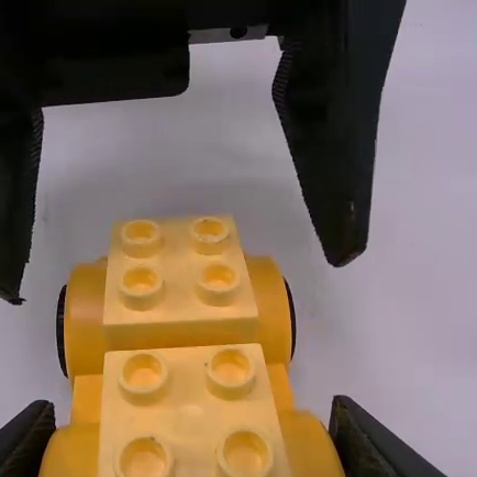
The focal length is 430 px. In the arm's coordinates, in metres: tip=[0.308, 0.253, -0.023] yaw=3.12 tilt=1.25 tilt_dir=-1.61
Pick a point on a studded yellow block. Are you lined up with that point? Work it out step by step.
Studded yellow block: pixel (192, 454)
Going straight down, the gripper lands at: (191, 425)
Gap right in the picture ~ -0.001 m
Gap up in the picture ~ -0.016 m
Picture right, in the arm's axes = (cos(yaw), sin(yaw)) = (cos(3.12), sin(3.12)) = (-1.000, 0.022)
Picture up, in the arm's axes = (-sin(yaw), cos(yaw)) = (-0.022, -1.000)
Move = gap right * picture right + gap up * picture up = -0.001 * (-1.000, 0.022) + (-0.016) * (-0.022, -1.000) = (0.001, 0.016) m
Target = tip + move = (0.308, 0.253) + (0.001, 0.016) = (0.309, 0.269) m
Distance to move = sqrt(0.001**2 + 0.016**2) = 0.016 m
Lined up (within 0.02 m)? 0.016 < 0.02, so yes
